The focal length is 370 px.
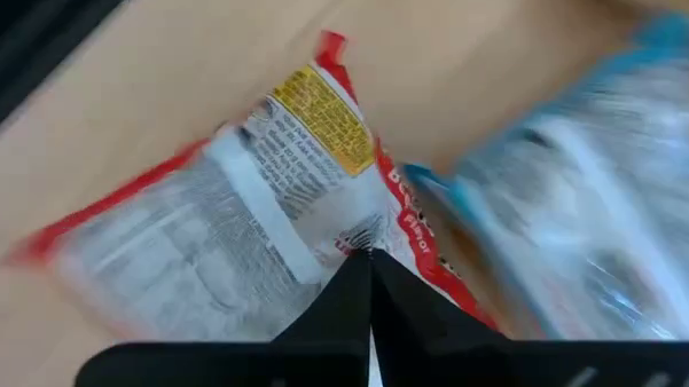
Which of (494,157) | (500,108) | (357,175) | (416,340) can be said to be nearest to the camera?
(416,340)

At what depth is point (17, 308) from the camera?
5.74 inches

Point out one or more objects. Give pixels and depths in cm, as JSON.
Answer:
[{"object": "red packet", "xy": [212, 230], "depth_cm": 12.4}]

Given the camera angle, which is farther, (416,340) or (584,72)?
(584,72)

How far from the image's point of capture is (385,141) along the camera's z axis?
6.26 inches

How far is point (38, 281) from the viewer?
146 mm

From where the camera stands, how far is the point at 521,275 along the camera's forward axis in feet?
0.429

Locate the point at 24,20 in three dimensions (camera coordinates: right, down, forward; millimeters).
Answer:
(-122, -66, 139)

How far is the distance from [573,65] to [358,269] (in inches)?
5.63

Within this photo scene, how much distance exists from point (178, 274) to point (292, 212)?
46mm

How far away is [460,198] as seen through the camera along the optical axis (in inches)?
5.41

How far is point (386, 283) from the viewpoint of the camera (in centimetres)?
8.1

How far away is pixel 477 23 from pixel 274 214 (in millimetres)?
117

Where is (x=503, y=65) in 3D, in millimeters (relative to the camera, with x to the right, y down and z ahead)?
(68, -55, 161)

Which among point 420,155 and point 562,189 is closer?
point 562,189

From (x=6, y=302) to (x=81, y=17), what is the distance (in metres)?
0.117

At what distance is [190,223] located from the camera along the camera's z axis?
0.125 metres

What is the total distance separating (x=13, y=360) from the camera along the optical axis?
14.7 cm
